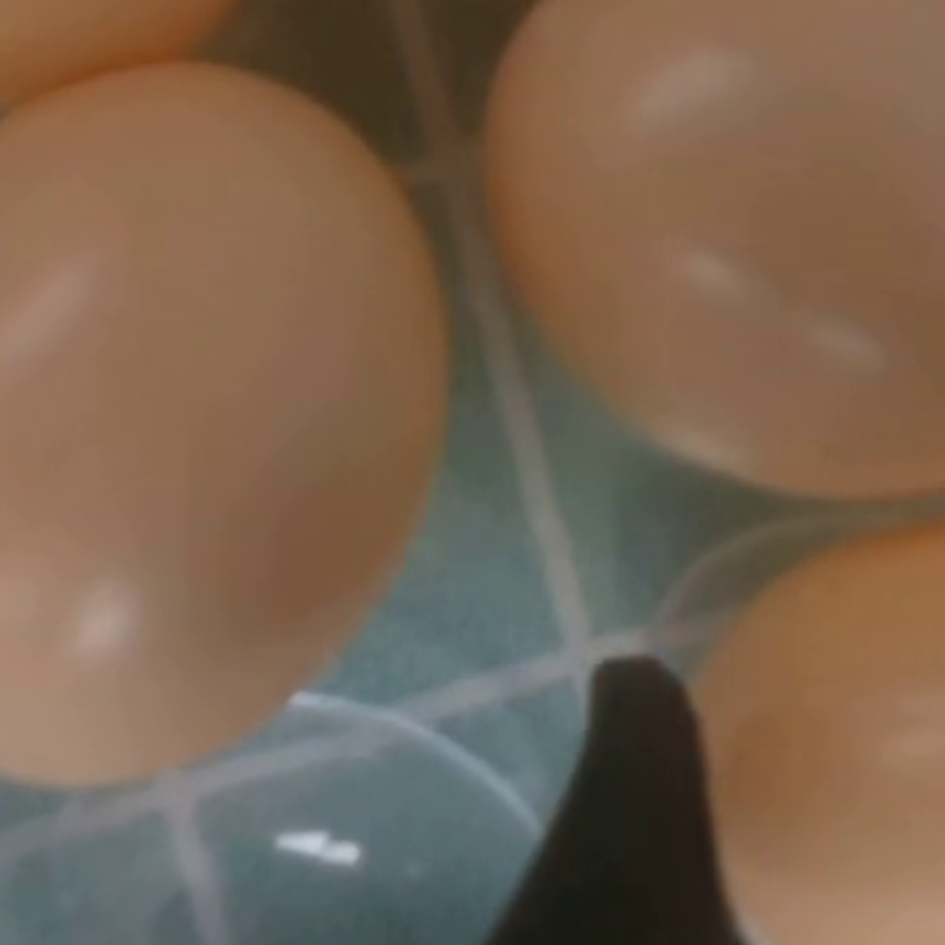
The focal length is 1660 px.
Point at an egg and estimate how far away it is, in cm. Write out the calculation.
Pixel: (128, 431)
Endpoints: (22, 781), (234, 74)
Size in the image = sqrt((234 - 22)^2 + (781 - 74)^2) = 738 px
Physical size: about 5.1 cm
Depth = focal length * physical size / size in the image = 1660 * 5.1 / 738 = 11.5 cm
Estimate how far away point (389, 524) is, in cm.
11.9
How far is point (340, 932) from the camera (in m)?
0.15
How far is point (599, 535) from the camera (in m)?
0.15
